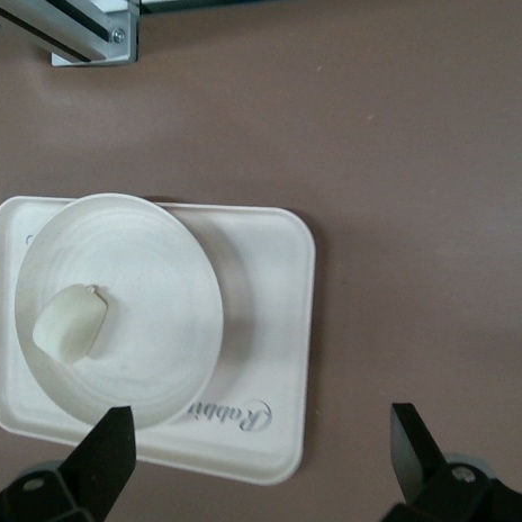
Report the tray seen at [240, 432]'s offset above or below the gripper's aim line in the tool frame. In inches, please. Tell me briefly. 4.4 inches down.
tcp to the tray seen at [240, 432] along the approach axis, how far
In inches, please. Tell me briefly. Approx. 7.3 inches.
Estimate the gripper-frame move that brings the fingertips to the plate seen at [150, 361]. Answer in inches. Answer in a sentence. Shift 4.3 inches left, 2.3 inches down and 8.3 inches forward.
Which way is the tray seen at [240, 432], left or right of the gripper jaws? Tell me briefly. Left, I think.
